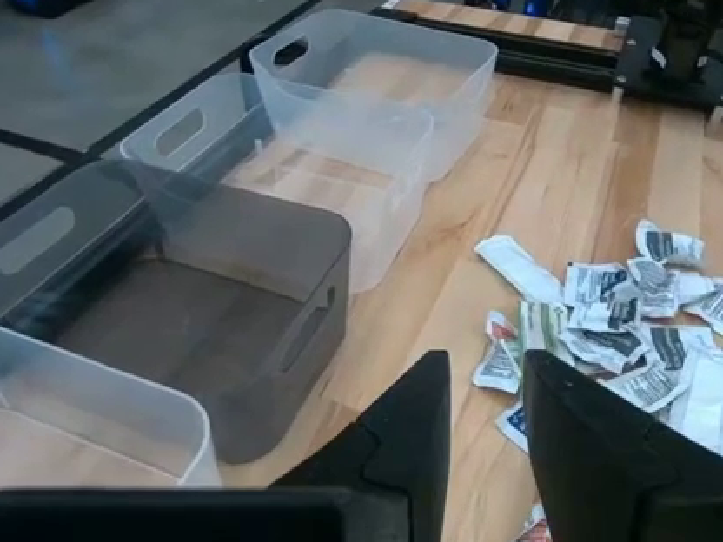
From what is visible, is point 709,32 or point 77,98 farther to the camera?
point 77,98

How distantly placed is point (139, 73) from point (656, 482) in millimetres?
2996

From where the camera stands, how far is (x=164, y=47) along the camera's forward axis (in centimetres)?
291.9

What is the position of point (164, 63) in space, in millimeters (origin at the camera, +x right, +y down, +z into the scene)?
(-908, -970, 2786)

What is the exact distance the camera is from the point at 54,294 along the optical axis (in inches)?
15.68

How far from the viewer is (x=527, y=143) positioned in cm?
54.9

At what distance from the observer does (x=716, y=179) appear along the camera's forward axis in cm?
48.8

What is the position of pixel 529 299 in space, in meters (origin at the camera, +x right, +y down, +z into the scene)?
(0.121, 0.021, 0.395)

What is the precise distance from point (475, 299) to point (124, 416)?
0.232 meters

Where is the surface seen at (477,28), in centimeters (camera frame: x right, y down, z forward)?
(15.3, -31.9, 73.0)

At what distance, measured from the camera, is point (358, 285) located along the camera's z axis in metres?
0.412

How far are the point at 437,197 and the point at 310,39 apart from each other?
0.759 ft

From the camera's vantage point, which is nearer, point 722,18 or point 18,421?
point 18,421

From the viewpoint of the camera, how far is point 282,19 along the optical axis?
3.124 metres

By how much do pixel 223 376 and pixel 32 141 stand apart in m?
2.349

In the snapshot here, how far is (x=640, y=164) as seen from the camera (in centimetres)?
51.4

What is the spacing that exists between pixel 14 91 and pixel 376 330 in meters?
2.818

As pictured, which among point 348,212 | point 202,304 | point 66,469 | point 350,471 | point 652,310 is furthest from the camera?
point 348,212

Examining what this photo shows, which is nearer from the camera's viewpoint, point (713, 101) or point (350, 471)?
point (350, 471)

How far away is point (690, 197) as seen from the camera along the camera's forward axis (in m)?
0.471

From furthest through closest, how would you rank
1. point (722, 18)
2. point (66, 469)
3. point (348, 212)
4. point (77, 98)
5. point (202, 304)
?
point (77, 98) > point (722, 18) > point (348, 212) > point (202, 304) > point (66, 469)

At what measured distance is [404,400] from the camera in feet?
0.267

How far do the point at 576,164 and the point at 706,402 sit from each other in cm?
27.6
